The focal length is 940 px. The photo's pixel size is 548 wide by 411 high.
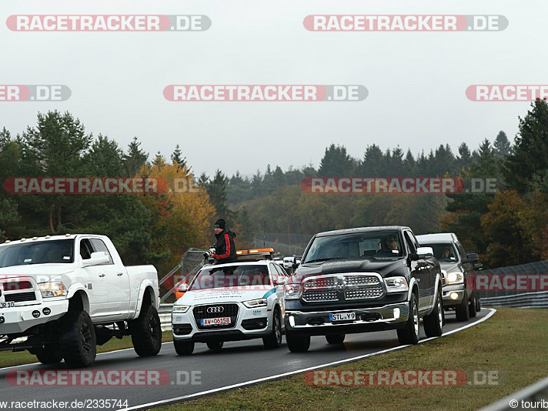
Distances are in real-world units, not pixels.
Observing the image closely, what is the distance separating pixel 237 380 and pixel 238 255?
8.70 meters

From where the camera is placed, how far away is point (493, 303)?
49803mm

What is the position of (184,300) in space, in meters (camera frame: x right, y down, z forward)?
(-1.61, 1.71, 16.84)

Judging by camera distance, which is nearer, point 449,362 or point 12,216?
point 449,362

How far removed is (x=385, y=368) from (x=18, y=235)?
58738 mm

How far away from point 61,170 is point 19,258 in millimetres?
53543

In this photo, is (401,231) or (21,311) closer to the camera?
(21,311)

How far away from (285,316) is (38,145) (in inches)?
2267

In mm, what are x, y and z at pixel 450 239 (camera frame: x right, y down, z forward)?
(4463, 866, 23791)

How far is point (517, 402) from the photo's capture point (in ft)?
11.9

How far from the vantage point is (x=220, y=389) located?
10.6 m

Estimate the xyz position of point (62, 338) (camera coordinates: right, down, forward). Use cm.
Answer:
(-306, 193, 1359)

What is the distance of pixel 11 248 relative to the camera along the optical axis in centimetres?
1510

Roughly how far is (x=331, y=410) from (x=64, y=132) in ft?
213

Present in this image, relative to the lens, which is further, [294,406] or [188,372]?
[188,372]

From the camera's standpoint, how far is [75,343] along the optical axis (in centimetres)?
1359

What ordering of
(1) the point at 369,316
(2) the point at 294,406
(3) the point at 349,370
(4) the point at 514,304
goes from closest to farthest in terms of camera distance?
1. (2) the point at 294,406
2. (3) the point at 349,370
3. (1) the point at 369,316
4. (4) the point at 514,304

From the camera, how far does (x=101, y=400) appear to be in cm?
1017

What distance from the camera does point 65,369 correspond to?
14251 millimetres

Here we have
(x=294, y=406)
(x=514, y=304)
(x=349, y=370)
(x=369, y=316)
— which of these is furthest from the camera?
(x=514, y=304)

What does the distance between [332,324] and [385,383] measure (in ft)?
14.4

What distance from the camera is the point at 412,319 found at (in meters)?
15.3

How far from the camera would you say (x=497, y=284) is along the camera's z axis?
53.0m
